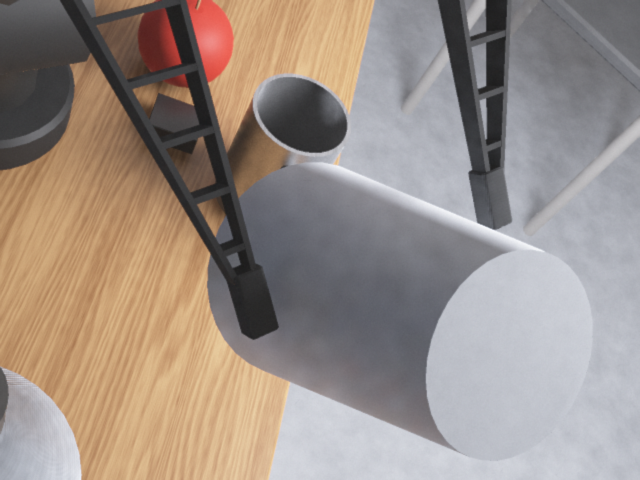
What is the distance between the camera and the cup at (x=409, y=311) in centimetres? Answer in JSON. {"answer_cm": 21.9}
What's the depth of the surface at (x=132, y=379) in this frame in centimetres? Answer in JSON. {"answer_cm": 57.0}
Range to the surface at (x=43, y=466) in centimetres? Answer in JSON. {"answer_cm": 26.9}
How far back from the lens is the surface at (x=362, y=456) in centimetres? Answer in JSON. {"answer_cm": 142.2}
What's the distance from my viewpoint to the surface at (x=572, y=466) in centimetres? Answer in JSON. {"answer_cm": 156.5}
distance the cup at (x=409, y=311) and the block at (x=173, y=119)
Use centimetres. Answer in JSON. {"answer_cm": 48.9}
